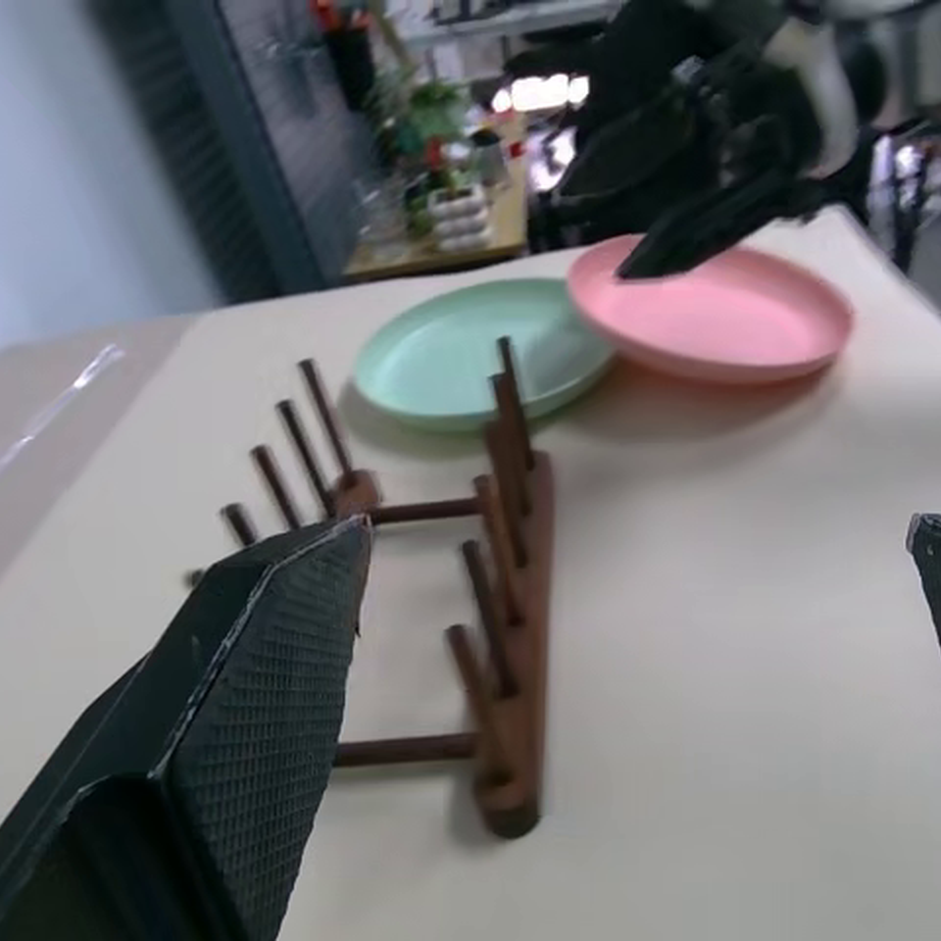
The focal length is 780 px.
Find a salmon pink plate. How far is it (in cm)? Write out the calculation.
Location: (745, 318)
Edge pixels: (572, 297), (849, 327)
Apparent size = √((849 − 572)² + (327 − 297)²) = 279 px
Real size ≈ 18.2 cm
Distance = focal length × real size / apparent size = 780 × 18.2 / 279 = 50.9 cm
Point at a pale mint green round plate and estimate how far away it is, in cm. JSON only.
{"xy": [426, 367], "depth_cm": 55.2}
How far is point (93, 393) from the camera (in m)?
0.62
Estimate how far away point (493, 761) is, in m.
0.28
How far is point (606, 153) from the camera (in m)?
0.37
